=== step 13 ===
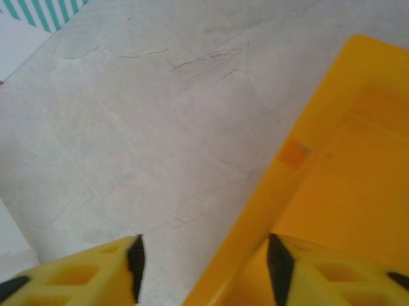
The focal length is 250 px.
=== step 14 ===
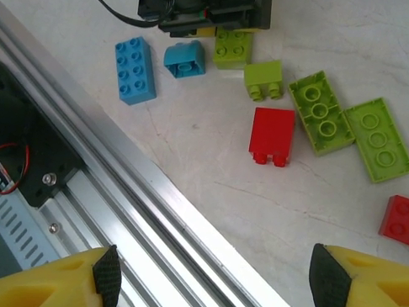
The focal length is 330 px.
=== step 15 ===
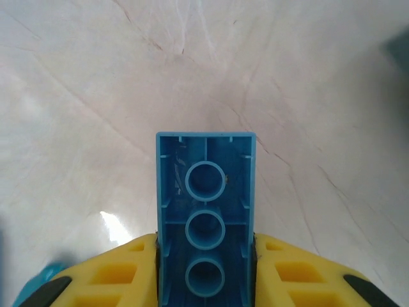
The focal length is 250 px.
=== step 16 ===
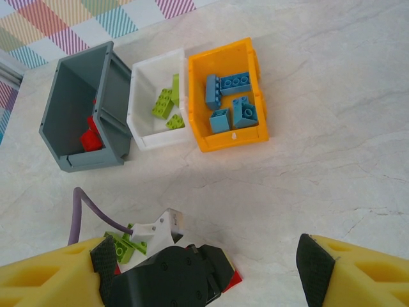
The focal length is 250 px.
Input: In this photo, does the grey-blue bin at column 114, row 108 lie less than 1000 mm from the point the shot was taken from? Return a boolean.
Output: true
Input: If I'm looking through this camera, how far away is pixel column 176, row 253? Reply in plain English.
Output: 207 mm or so.
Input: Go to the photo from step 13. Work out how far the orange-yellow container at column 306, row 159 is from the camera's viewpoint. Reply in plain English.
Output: I'd say 78 mm.
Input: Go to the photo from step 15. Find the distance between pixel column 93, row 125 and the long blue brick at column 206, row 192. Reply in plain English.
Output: Around 85 mm, point to point.
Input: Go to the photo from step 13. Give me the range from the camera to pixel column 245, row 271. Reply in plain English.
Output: 158 mm.
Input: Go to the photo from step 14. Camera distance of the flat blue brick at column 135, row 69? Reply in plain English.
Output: I'd estimate 324 mm.
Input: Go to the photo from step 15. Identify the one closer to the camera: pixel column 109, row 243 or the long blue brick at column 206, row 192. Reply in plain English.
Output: The long blue brick at column 206, row 192, it seems.
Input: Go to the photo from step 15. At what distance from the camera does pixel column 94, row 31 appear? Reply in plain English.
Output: It's about 135 mm away.
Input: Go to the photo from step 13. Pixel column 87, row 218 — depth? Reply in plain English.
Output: Close to 221 mm.
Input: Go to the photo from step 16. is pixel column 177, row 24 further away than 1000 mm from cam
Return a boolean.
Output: false
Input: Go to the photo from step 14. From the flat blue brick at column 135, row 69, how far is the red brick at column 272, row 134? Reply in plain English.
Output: I'd say 153 mm.
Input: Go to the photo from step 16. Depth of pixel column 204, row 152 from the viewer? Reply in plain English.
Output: Looks like 450 mm.
